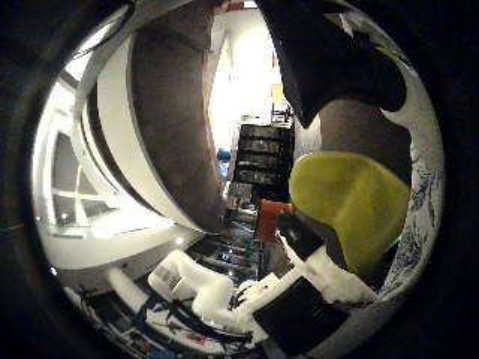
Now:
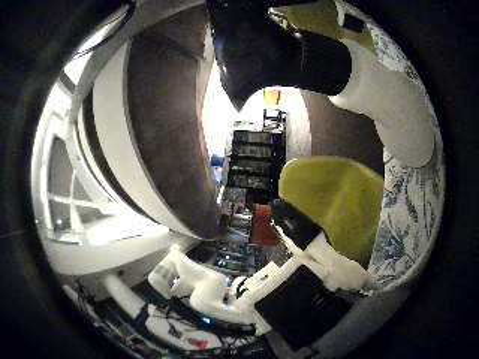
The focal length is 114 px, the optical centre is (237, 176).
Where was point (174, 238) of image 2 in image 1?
[179, 231]
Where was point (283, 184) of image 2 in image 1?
[294, 181]
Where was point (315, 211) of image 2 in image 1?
[326, 211]
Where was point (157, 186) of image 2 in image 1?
[163, 181]
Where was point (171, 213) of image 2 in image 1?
[176, 207]
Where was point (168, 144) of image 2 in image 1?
[173, 138]
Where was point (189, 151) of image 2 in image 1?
[195, 146]
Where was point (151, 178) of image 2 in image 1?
[157, 174]
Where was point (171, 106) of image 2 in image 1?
[176, 100]
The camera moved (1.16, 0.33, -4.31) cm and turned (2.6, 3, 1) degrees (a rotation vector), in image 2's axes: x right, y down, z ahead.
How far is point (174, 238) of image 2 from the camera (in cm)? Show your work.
In image 1: (179, 231)
Lens distortion: too large to triangulate
Depth by eye ≈ 443.0 cm
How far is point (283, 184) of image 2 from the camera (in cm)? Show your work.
In image 1: (294, 181)
Lens distortion: small
Corrected for the turn = (294, 181) rotated by (-2.6, -3, -1) degrees = (287, 185)
Parallax in x = 287 - 283 = 4 px, too small to triangulate
Depth by eye ≈ 73.1 cm
